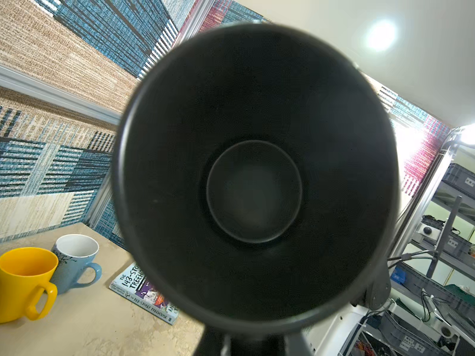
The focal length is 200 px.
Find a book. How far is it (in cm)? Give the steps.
Location: (130, 284)
Edges: (120, 273), (163, 319)
Apparent size = sqrt((163 - 120)^2 + (319 - 273)^2) = 63 px
Real size: about 17.2 cm
Depth = focal length * real size / apparent size = 200 * 17.2 / 63 = 54.6 cm
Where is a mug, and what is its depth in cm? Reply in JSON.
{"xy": [76, 249], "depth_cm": 48.1}
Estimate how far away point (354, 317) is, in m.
0.387
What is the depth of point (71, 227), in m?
0.658
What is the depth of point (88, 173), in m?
0.666
